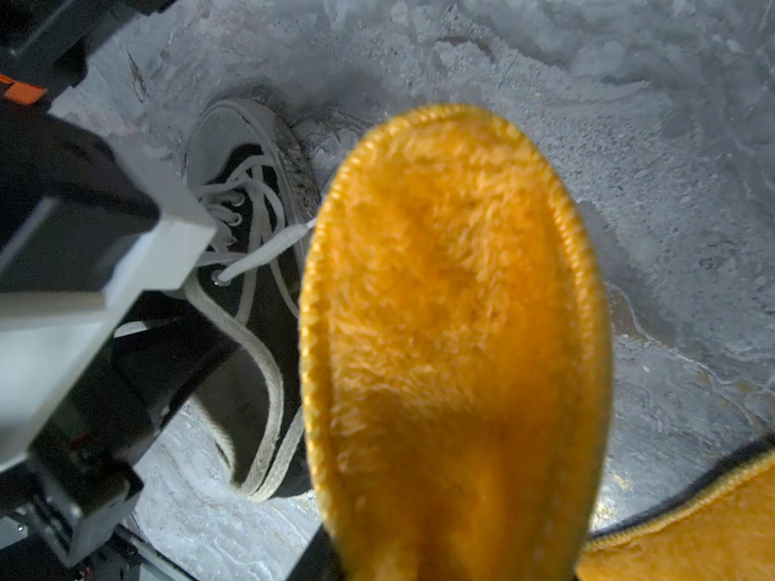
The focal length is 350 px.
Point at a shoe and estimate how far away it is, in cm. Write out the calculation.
Position in the image: (248, 171)
Endpoints: (247, 498), (252, 101)
Span in pixels = √((252 - 247)² + (498 - 101)²) = 397 px
True span ≈ 22.3 cm
Distance from the camera = focal length × true span / span in pixels = 350 × 22.3 / 397 = 19.7 cm
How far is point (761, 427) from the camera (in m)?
0.157
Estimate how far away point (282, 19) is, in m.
0.250
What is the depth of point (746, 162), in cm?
15.6
